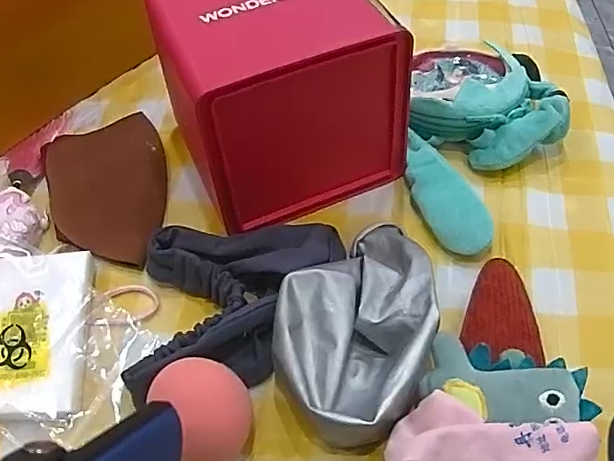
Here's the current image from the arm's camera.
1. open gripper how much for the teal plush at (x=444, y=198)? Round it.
about 3 centimetres
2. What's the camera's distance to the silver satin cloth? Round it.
about 32 centimetres
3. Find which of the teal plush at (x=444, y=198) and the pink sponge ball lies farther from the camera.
the teal plush
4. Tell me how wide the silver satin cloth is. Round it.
about 8 centimetres
